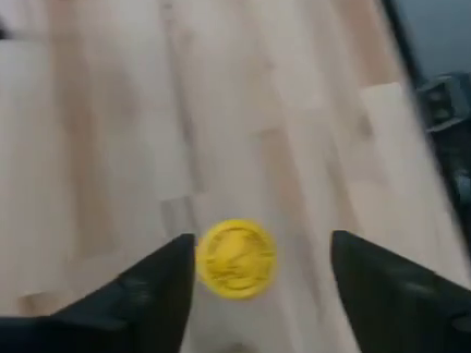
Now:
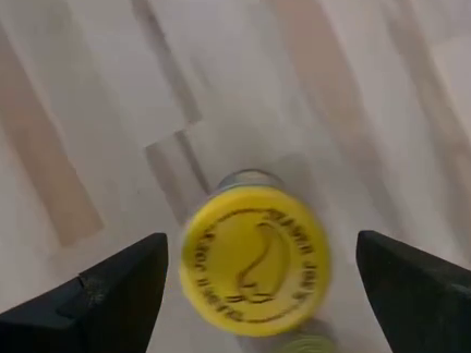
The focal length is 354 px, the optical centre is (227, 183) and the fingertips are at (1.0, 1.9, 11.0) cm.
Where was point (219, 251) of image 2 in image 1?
[222, 246]
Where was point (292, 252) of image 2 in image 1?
[258, 255]
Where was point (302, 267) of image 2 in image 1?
[263, 263]
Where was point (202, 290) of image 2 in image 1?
[208, 265]
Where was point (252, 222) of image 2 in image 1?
[241, 235]
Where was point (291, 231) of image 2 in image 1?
[260, 243]
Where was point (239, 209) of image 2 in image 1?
[236, 227]
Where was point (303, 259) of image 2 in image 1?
[264, 259]
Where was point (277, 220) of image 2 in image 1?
[254, 236]
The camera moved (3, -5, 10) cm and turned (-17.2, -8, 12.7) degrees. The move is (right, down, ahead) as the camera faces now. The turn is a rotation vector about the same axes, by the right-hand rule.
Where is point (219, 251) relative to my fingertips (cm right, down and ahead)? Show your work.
Match in image 1: (222, 246)
Lens distortion: small
Corrected for the turn = (222, 246) rotated by (17.2, 8, -12.7) degrees = (274, 134)
Disparity in y = 134 - 251 = -117 px
Pixels from centre = 134 - 183 = -49 px
Depth = (focal length * move down - pixels from centre * move ahead) / disparity = (354 * (-5) - (-49) * 10) / (-117) = (-1770 - (-490)) / (-117) = -1280 / (-117) = 10.9 cm
Right of the camera = (x - centre x) * depth / focal length = (219 - 227) * 10.9 / 354 = -0.2 cm
Down from the camera = (y - centre y) * depth / focal length = (251 - 183) * 10.9 / 354 = 2.1 cm
Offset = (right, down, depth) - fingertips = (-0.2, 2.1, 10.9) - (1.0, 1.9, 11.0) = (-1.2, 0.2, -0.1) cm
Is that point where the fingertips would close? yes
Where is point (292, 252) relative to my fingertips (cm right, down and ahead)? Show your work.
Match in image 1: (258, 255)
Lens distortion: small
Corrected for the turn = (258, 255) rotated by (17.2, 8, -12.7) degrees = (312, 135)
Disparity in y = 135 - 252 = -117 px
Pixels from centre = 135 - 183 = -48 px
Depth = (focal length * move down - pixels from centre * move ahead) / disparity = (354 * (-5) - (-48) * 10) / (-117) = (-1770 - (-480)) / (-117) = -1290 / (-117) = 11.0 cm
Right of the camera = (x - centre x) * depth / focal length = (292 - 227) * 11.0 / 354 = 2.0 cm
Down from the camera = (y - centre y) * depth / focal length = (252 - 183) * 11.0 / 354 = 2.1 cm
Offset = (right, down, depth) - fingertips = (2.0, 2.1, 11.0) - (1.0, 1.9, 11.0) = (1.0, 0.2, 0.0) cm
Is that point where the fingertips would close? yes
